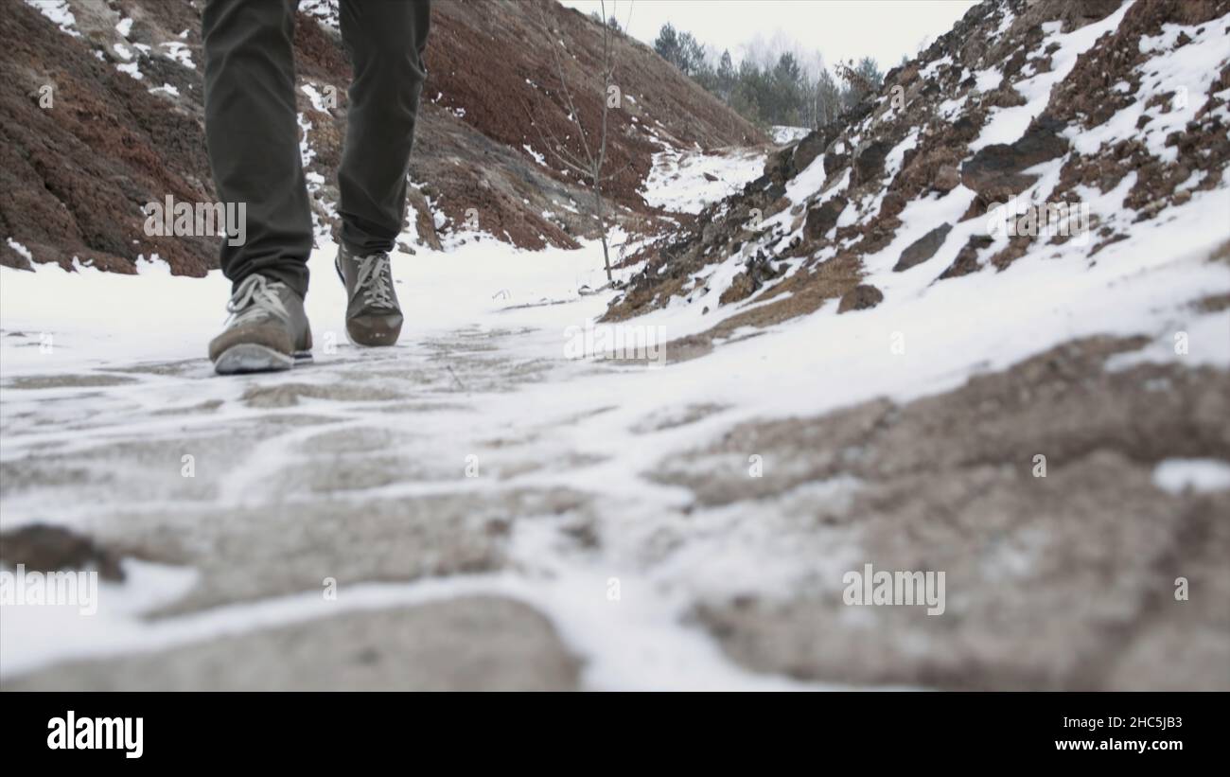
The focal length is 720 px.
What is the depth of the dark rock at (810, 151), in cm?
480.9
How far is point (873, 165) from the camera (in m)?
3.594
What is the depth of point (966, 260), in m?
2.328
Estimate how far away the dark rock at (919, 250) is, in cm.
264.8
